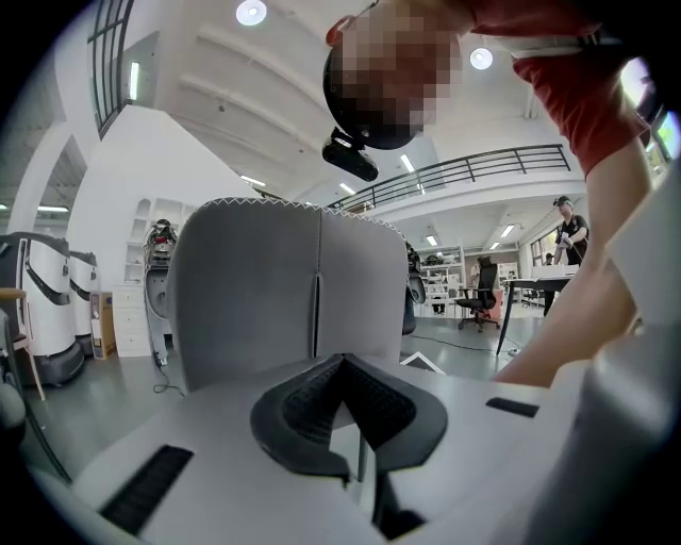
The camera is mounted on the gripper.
### how much further is point 474,192 than point 330,329 from the cam
[A] 10.52 metres
[B] 1.19 metres
[C] 5.09 metres
[D] 2.46 metres
D

### Point 211,245 or point 276,175, farther from camera?
[A] point 276,175
[B] point 211,245
A

### Which of point 252,192 and point 270,129 is at the greater distance from the camera?
[A] point 270,129
[B] point 252,192
A

### Determine the distance from point 300,191 to point 211,245.
[A] 4.88 metres
[B] 7.74 metres
B

### Please tell me the depth of point 300,191 as seen from the camera.
[A] 11.59 metres
[B] 6.71 metres
B

### distance point 270,129 and point 330,329
[A] 1.69 metres
[B] 3.31 metres
[C] 0.86 metres
[D] 6.48 metres
D

